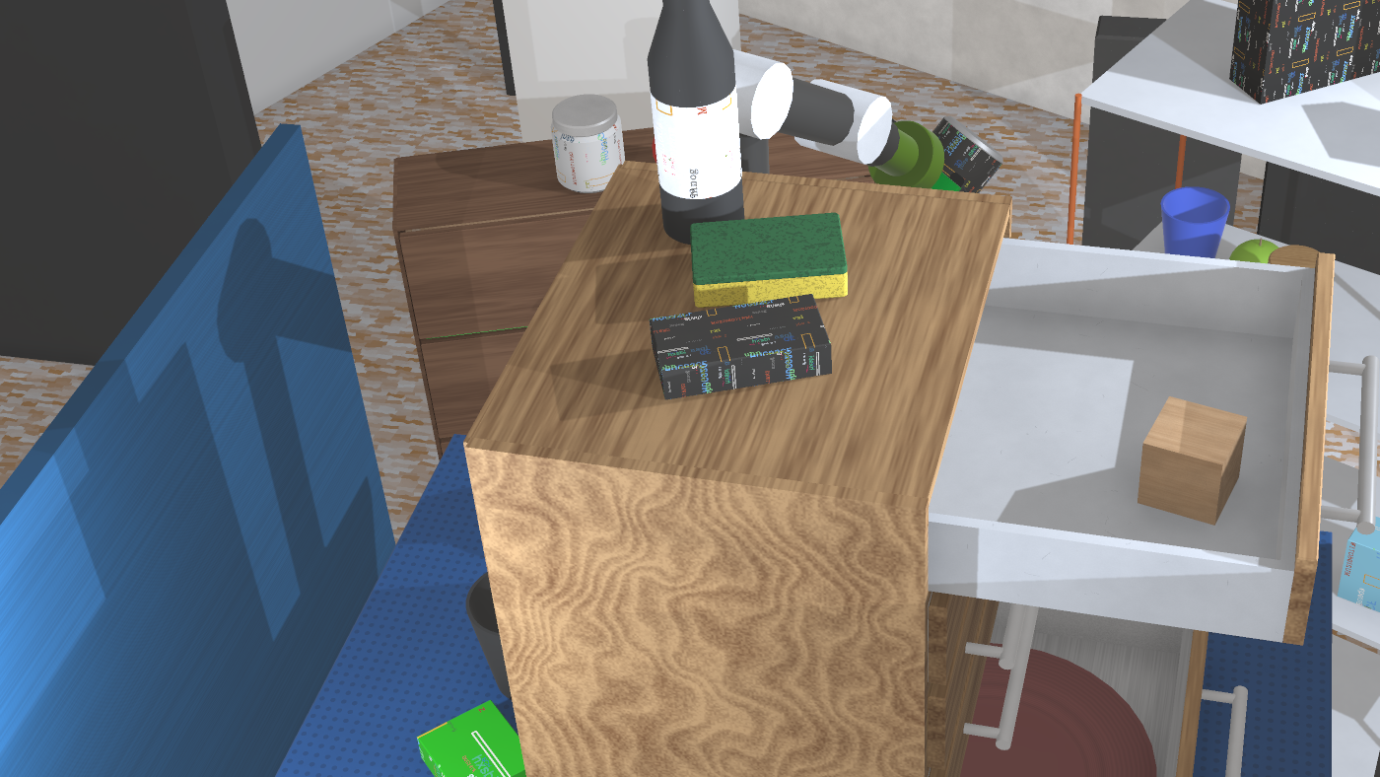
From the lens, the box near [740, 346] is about 1.3 metres away.
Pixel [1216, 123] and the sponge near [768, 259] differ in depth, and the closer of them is the sponge near [768, 259].
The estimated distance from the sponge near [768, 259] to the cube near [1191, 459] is 0.3 metres.
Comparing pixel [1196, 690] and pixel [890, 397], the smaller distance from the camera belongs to pixel [890, 397].
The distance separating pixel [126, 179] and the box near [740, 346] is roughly 2.3 metres.
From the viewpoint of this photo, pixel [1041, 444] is 1.4 metres away.
